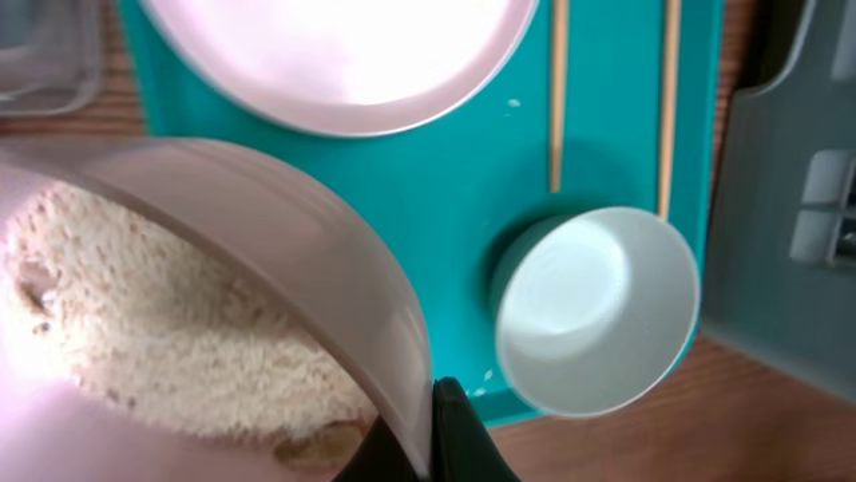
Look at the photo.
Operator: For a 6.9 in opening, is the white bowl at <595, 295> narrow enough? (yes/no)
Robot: Yes
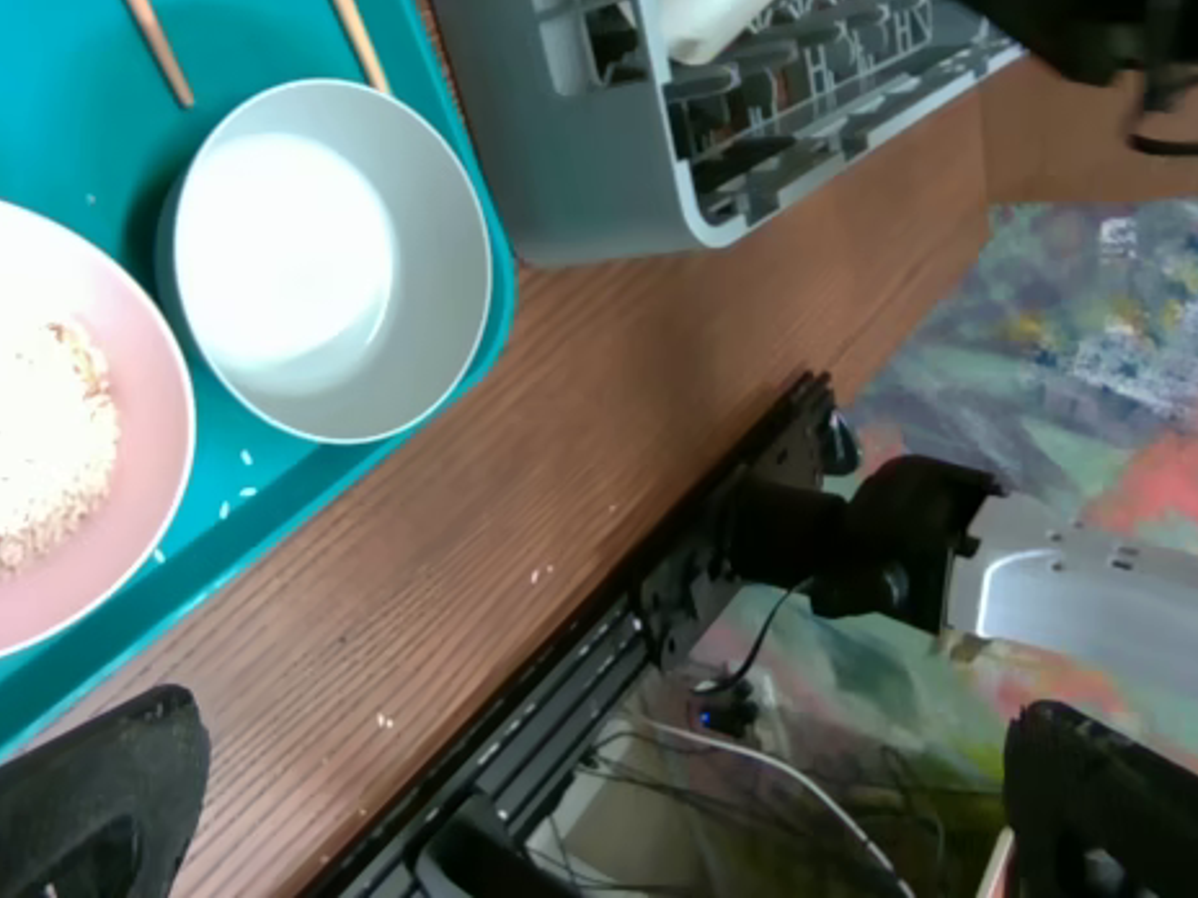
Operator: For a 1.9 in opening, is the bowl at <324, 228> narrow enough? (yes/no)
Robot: No
